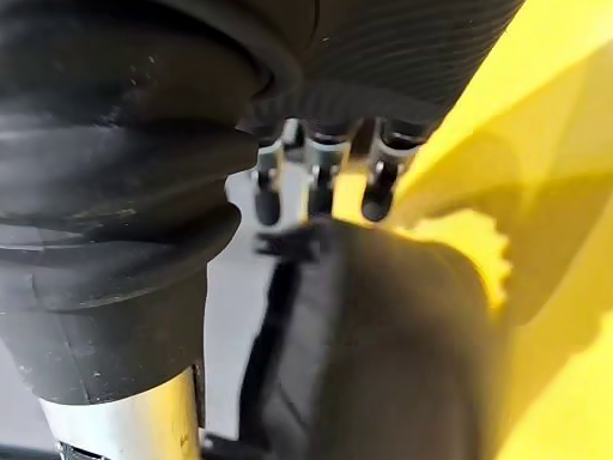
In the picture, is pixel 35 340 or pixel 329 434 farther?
pixel 329 434

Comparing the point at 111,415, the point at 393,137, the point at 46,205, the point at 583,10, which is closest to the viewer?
the point at 46,205

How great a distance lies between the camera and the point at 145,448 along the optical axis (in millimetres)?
74

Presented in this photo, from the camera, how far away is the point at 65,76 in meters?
0.041

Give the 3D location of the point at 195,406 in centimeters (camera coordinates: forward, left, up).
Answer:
(8.4, 2.7, -4.4)

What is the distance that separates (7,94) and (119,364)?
48mm

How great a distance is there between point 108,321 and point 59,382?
19 mm

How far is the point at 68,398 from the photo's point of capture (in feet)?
0.215

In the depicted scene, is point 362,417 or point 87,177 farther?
point 362,417

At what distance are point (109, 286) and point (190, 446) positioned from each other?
0.053 m

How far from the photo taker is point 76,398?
6.6cm

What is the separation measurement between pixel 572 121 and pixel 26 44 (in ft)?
0.813

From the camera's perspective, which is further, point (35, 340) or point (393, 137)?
point (393, 137)

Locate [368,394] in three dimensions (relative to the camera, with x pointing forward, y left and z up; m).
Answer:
(0.148, -0.026, -0.069)

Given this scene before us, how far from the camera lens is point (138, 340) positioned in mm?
64

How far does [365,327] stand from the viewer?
0.582ft

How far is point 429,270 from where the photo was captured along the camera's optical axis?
21.6 centimetres

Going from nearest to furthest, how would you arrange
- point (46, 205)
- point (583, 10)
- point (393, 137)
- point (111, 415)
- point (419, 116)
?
point (46, 205)
point (111, 415)
point (419, 116)
point (393, 137)
point (583, 10)

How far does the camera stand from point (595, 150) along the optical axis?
209mm

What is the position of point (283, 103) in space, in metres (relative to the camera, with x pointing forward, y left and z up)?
(0.082, 0.005, 0.028)

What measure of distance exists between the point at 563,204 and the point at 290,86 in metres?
0.214

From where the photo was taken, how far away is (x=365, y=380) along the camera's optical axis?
0.495 ft

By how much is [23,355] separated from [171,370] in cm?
2.8
